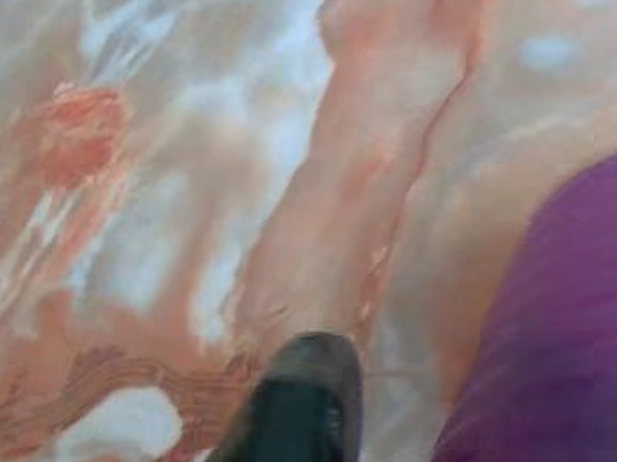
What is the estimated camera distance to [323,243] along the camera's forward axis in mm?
178

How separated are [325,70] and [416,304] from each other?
0.078m

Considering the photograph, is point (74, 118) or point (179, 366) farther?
point (74, 118)

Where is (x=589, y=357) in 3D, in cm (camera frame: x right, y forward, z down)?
(3.2, 8.0, 1.5)

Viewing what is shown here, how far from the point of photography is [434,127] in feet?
0.592

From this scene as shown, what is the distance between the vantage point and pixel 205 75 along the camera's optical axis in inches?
8.80

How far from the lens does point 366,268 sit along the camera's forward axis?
16.9cm

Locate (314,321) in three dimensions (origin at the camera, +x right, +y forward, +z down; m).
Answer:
(0.002, 0.168, 0.021)

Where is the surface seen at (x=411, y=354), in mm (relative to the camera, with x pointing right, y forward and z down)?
(22, 154, 27)

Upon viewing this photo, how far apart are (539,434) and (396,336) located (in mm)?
83

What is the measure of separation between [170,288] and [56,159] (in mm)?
70

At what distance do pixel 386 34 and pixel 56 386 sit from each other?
12.9 centimetres

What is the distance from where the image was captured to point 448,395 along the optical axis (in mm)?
146

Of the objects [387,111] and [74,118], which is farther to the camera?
[74,118]

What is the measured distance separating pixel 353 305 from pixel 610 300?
0.084 metres

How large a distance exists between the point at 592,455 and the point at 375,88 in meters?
0.139

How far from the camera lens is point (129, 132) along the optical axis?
0.740ft

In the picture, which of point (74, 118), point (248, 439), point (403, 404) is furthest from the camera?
point (74, 118)

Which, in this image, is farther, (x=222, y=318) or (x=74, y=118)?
(x=74, y=118)

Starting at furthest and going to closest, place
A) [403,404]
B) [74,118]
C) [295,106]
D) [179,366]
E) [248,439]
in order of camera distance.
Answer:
[74,118], [295,106], [179,366], [403,404], [248,439]

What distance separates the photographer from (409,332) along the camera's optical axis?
157 mm

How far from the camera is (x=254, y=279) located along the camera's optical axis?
18.1 cm

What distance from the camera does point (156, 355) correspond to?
18.3 centimetres
